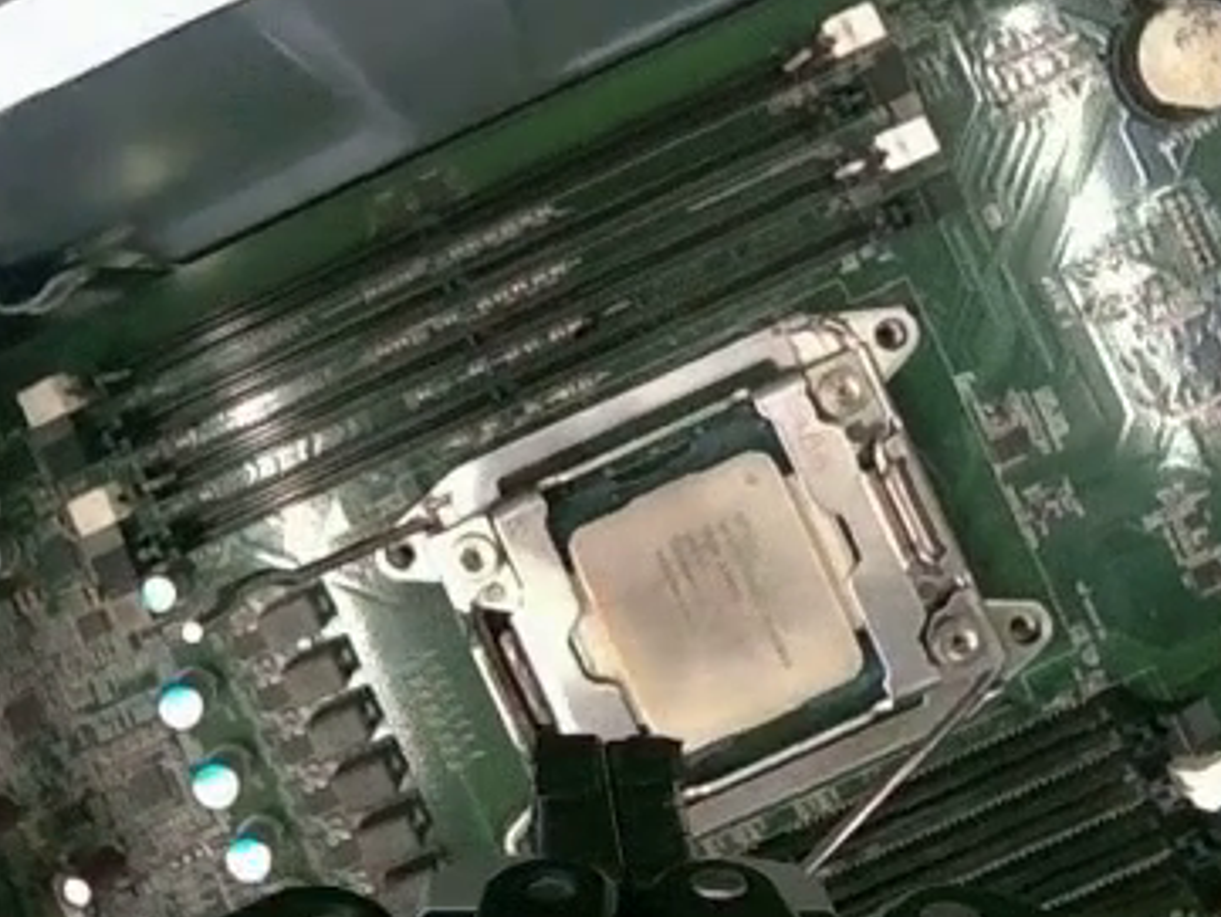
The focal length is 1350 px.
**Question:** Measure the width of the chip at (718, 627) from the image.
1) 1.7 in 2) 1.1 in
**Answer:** 1) 1.7 in

